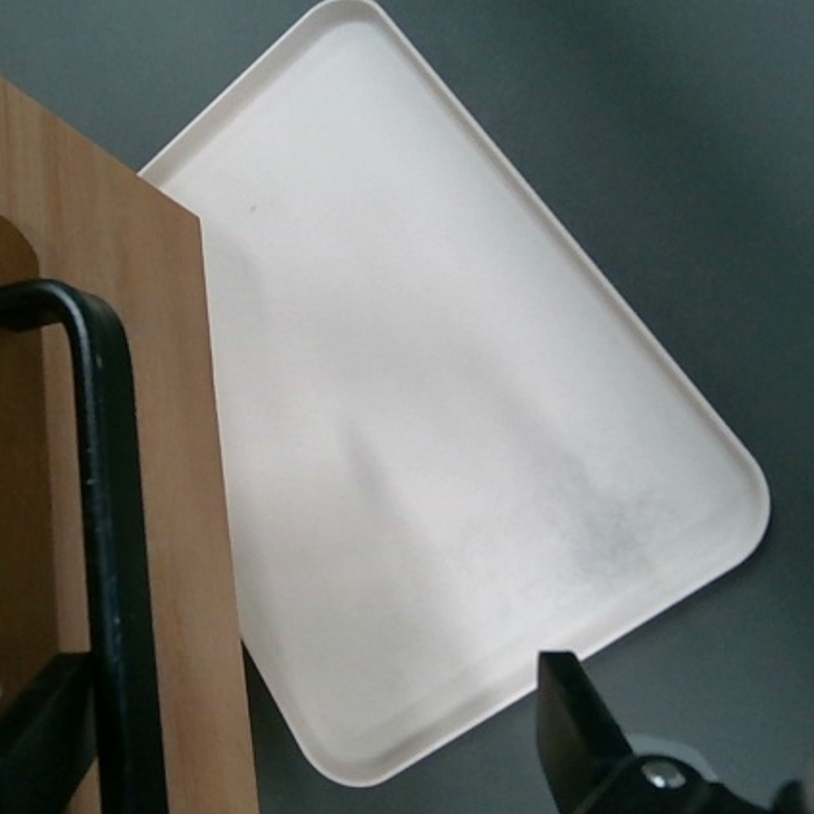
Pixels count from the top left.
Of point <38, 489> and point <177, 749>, point <38, 489> is higher.
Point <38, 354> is 25 cm above the tabletop.
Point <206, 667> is 19 cm above the tabletop.
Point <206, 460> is 17 cm above the tabletop.
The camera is 38 cm above the tabletop.
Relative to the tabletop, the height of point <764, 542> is 0 cm.
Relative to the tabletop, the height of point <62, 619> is 25 cm.
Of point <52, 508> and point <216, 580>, point <216, 580> is lower.
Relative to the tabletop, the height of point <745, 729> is 0 cm.
